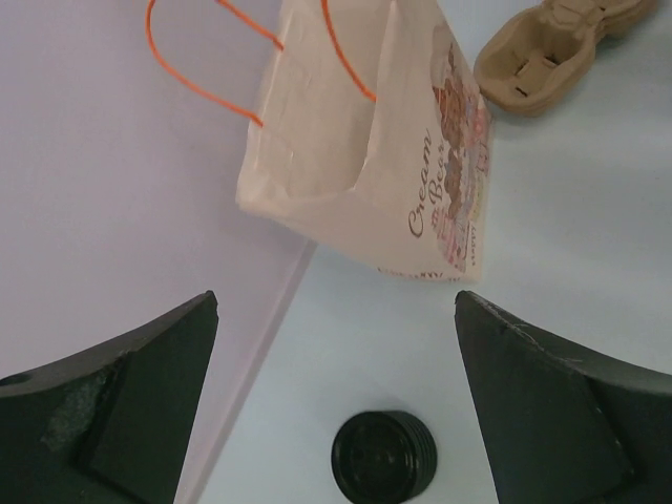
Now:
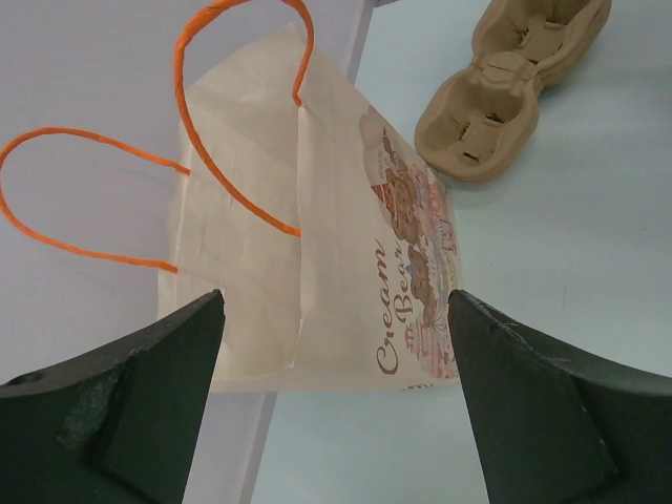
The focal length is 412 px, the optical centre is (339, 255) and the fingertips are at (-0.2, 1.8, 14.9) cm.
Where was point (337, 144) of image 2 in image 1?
[414, 41]
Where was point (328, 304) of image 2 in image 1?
[384, 158]
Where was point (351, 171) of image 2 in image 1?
[419, 67]
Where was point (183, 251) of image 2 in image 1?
[268, 112]
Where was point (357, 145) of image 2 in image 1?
[428, 48]
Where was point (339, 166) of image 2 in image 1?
[412, 59]
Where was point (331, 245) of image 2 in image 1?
[395, 116]
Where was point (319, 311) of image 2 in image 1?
[378, 160]
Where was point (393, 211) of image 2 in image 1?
[444, 114]
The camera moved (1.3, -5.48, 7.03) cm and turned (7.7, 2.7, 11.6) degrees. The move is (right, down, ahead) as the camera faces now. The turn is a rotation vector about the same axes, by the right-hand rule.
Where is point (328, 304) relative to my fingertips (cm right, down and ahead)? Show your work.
Match in image 1: (384, 158)
Lens distortion: small
Corrected for the turn = (384, 158) rotated by (-7.7, -2.7, -11.6) degrees = (349, 210)
Shift in y = 210 - 304 = -94 px
Pixels from centre = 210 - 255 = -45 px
Depth = (focal length * move down - pixels from centre * move ahead) / shift = (412 * (-5.48) - (-45) * 7.03) / (-94) = (-2257.76 - (-316.35)) / (-94) = -1941.41 / (-94) = 20.7 cm
Right of the camera = (x - centre x) * depth / focal length = (328 - 339) * 20.7 / 412 = -0.6 cm
Down from the camera = (y - centre y) * depth / focal length = (304 - 255) * 20.7 / 412 = 2.5 cm
From the fingertips = (right, down, depth) - fingertips = (-0.6, 2.5, 20.7) - (-0.2, 1.8, 14.9) = (-0.4, 0.7, 5.8) cm
Is that point where the fingertips would close? no
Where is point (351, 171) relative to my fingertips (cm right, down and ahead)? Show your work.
Match in image 1: (419, 67)
Lens distortion: small
Corrected for the turn = (419, 67) rotated by (-7.7, -2.7, -11.6) degrees = (364, 122)
Shift in y = 122 - 171 = -49 px
Pixels from centre = 122 - 255 = -133 px
Depth = (focal length * move down - pixels from centre * move ahead) / shift = (412 * (-5.48) - (-133) * 7.03) / (-49) = (-2257.76 - (-934.99)) / (-49) = -1322.77 / (-49) = 27.0 cm
Right of the camera = (x - centre x) * depth / focal length = (351 - 339) * 27.0 / 412 = 0.8 cm
Down from the camera = (y - centre y) * depth / focal length = (171 - 255) * 27.0 / 412 = -5.5 cm
From the fingertips = (right, down, depth) - fingertips = (0.8, -5.5, 27.0) - (-0.2, 1.8, 14.9) = (1.0, -7.3, 12.1) cm
Is that point where the fingertips would close? no
